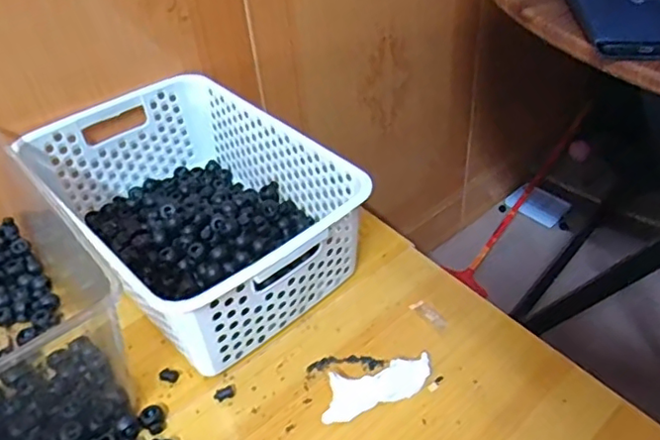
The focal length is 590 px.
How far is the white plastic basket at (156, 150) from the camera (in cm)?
57.2
